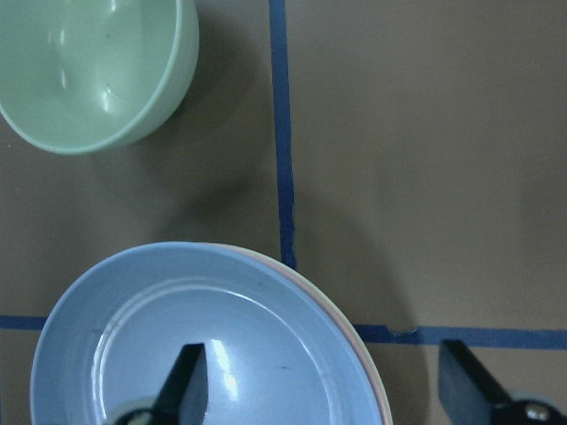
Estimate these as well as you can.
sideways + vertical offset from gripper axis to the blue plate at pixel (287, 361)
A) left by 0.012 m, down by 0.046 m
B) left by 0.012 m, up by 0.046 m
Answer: A)
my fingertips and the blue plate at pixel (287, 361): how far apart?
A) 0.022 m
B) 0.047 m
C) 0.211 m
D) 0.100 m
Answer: D)
